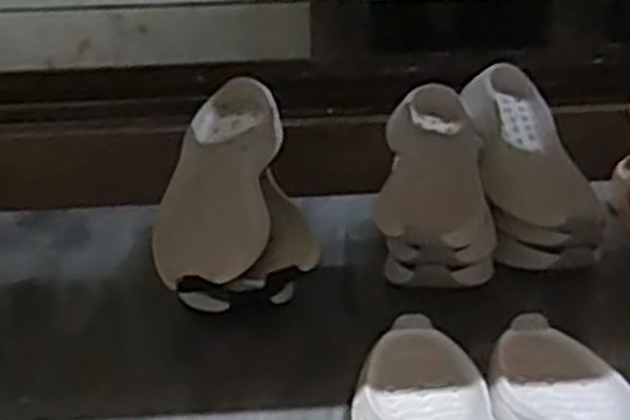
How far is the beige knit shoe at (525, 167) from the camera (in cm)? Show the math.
Opposite edges: (512, 64), (557, 270)
Physical size across the line of sight ≈ 22.5 cm
Size in the image = √((557 - 512)² + (270 - 64)²) = 211 px
Focal length ≈ 880 px
Depth = focal length · physical size / size in the image = 880 · 22.5 / 211 = 93.8 cm
